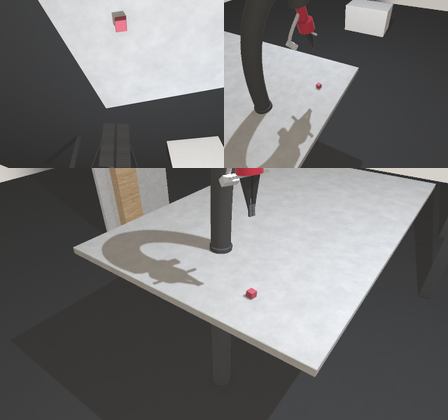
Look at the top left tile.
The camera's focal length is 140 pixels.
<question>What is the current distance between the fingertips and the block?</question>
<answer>It's 10 inches.</answer>
